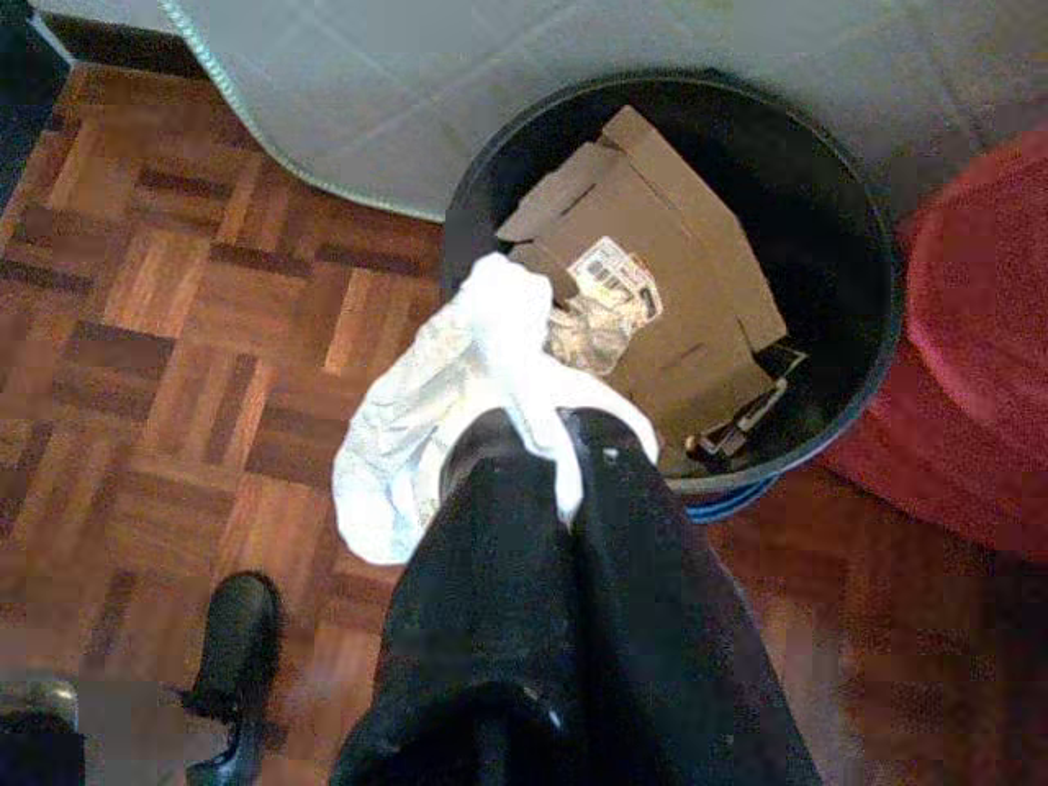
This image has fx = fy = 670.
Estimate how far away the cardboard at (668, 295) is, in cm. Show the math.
Physical size ≈ 22.1 cm
Edges: (563, 166), (754, 400)
Size in the image = √((754 − 563)² + (400 − 166)²) = 302 px
Distance from the camera = focal length × physical size / size in the image = 670 × 22.1 / 302 = 49.0 cm
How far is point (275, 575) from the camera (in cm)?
66.6
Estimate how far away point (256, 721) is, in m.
0.607
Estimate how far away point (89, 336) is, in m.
0.743
